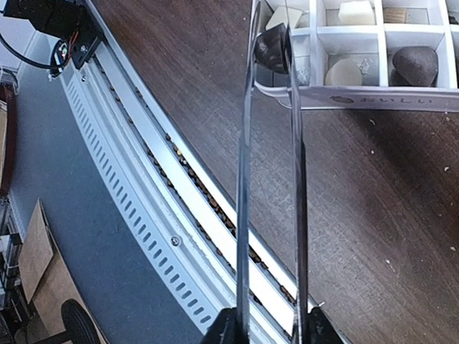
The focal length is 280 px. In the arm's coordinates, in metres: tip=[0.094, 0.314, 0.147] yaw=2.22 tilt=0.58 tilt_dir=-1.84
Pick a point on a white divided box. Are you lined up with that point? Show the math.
White divided box: at (452, 15)
Where the gripper would land: (271, 319)
Offset right in the image ≈ 0.116 m
Offset up in the image ≈ 0.182 m
Image right, in the arm's axes = (cos(yaw), sin(yaw)) = (cos(2.22), sin(2.22)) = (-0.605, 0.797)
Image up, in the arm's axes = (-sin(yaw), cos(yaw)) = (-0.797, -0.605)
Move = offset right × image right + offset up × image up = 0.116 × (-0.605, 0.797) + 0.182 × (-0.797, -0.605) = (-0.215, -0.018) m
Target = tip + move = (0.094, 0.314) + (-0.215, -0.018) = (-0.121, 0.296) m
Length of the move = √((-0.215)² + (-0.018)²) = 0.216 m
Lined up (within 0.02 m)? 0.216 ≥ 0.02, so no
